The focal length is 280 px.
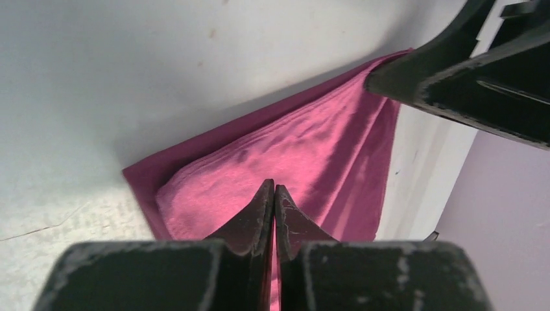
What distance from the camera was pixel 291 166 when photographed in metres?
0.198

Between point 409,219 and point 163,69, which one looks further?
point 409,219

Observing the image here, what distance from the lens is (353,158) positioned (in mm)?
238

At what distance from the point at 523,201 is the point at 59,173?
0.784 m

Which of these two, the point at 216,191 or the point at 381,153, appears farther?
the point at 381,153

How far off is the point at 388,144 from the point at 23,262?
11.28 inches

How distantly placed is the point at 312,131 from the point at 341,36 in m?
0.066

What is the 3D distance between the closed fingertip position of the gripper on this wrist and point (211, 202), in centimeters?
3.6

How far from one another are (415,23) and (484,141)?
0.515 meters

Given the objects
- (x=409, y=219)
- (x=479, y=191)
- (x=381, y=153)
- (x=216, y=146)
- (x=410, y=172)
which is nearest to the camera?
(x=216, y=146)

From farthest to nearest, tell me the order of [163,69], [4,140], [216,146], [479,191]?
[479,191] → [216,146] → [163,69] → [4,140]

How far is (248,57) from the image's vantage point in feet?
0.471

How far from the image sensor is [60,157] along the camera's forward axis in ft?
0.344

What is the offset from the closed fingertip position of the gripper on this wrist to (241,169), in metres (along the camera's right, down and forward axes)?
(-0.019, -0.010, 0.013)

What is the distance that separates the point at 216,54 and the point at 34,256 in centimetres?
11.5

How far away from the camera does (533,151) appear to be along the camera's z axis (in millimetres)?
559

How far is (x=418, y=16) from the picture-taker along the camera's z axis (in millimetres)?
241

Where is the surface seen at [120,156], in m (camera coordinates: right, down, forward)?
(-0.067, 0.000, 0.119)

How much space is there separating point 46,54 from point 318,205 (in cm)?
19.5

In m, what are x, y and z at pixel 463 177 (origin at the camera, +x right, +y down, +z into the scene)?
(0.449, 0.050, 0.664)

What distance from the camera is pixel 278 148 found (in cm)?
18.1

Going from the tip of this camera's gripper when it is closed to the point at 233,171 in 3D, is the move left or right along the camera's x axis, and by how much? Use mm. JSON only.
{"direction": "left", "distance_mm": 23}

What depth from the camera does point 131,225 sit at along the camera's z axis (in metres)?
0.135

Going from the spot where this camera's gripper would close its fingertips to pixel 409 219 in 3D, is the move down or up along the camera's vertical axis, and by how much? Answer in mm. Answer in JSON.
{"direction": "down", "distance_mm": 93}

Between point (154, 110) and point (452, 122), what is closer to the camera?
point (154, 110)

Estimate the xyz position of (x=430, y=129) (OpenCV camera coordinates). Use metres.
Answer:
(0.207, -0.037, 0.373)

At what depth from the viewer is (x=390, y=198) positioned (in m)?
0.376
